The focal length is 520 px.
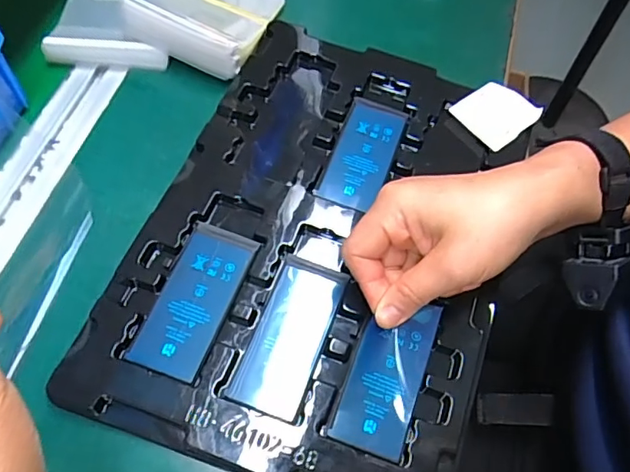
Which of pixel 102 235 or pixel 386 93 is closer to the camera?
pixel 102 235

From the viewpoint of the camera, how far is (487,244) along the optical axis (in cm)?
26.5

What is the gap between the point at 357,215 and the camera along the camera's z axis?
35.9cm

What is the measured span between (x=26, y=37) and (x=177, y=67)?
941 mm

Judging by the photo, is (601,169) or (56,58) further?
(56,58)

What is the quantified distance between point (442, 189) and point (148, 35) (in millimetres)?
270

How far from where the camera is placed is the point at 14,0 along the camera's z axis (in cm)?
110.2

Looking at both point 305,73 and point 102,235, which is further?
point 305,73

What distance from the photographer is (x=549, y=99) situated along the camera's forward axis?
1380mm

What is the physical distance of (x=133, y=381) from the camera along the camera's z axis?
0.948 feet

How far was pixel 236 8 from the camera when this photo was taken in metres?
0.456

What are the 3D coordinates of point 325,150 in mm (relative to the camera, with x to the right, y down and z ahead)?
(8, -63, 387)

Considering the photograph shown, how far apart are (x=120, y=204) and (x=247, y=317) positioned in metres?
0.126

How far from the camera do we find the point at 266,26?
44.1cm

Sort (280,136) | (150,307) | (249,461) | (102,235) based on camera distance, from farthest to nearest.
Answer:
(280,136) > (102,235) > (150,307) > (249,461)

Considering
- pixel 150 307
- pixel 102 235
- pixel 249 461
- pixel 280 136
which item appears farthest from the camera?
pixel 280 136

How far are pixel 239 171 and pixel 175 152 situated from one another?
0.058m

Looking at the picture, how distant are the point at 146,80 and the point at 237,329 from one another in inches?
8.91

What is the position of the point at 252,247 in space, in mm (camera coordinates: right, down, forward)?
(-41, 8, 338)

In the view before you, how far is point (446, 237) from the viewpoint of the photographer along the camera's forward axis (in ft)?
0.889

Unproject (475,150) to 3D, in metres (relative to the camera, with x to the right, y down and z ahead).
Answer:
(0.124, -0.065, 0.399)

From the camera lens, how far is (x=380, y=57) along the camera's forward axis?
1.416 feet

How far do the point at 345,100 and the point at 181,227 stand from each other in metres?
0.162
